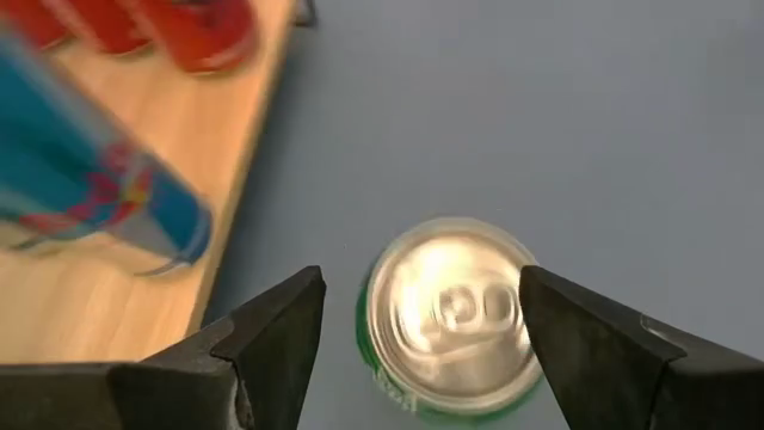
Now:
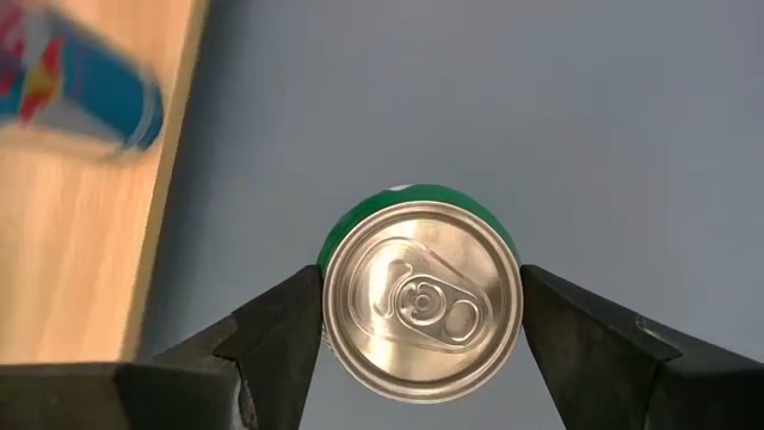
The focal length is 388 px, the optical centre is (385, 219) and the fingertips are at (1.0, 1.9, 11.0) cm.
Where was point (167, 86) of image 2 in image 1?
[218, 208]
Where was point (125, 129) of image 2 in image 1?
[181, 242]
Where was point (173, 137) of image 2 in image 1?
[215, 259]
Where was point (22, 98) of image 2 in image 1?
[116, 210]
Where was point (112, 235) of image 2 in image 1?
[153, 348]
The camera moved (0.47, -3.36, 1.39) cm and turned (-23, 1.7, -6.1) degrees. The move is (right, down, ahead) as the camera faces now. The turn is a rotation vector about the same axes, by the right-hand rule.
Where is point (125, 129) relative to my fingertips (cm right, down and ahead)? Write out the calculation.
Same point in image 1: (181, 242)
Lens distortion: small
With the camera's turn undone = (181, 242) rotated by (23, -1.7, 6.1) degrees = (158, 55)
Disparity in y = 55 - 129 = -74 px
Pixels from centre = 55 - 219 = -164 px
Depth = (focal length * move down - pixels from centre * move ahead) / disparity = (388 * (-3.36) - (-164) * 1.39) / (-74) = (-1303.68 - (-227.96)) / (-74) = -1075.72 / (-74) = 14.5 cm
Right of the camera = (x - centre x) * depth / focal length = (125 - 385) * 14.5 / 388 = -9.7 cm
Down from the camera = (y - centre y) * depth / focal length = (129 - 219) * 14.5 / 388 = -3.4 cm
From the fingertips = (right, down, depth) - fingertips = (-9.7, -3.4, 14.5) - (1.0, 1.9, 11.0) = (-10.7, -5.3, 3.5) cm
Would the fingertips close on that exact spot? no
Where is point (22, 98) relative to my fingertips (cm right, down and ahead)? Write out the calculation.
Same point in image 1: (116, 210)
Lens distortion: small
With the camera's turn undone = (116, 210) rotated by (23, -1.7, 6.1) degrees = (78, 6)
Disparity in y = 6 - 98 = -92 px
Pixels from centre = 6 - 219 = -213 px
Depth = (focal length * move down - pixels from centre * move ahead) / disparity = (388 * (-3.36) - (-213) * 1.39) / (-92) = (-1303.68 - (-296.07)) / (-92) = -1007.61 / (-92) = 11.0 cm
Right of the camera = (x - centre x) * depth / focal length = (22 - 385) * 11.0 / 388 = -10.3 cm
Down from the camera = (y - centre y) * depth / focal length = (98 - 219) * 11.0 / 388 = -3.4 cm
From the fingertips = (right, down, depth) - fingertips = (-10.3, -3.4, 11.0) - (1.0, 1.9, 11.0) = (-11.3, -5.3, 0.0) cm
Would the fingertips close on that exact spot? no
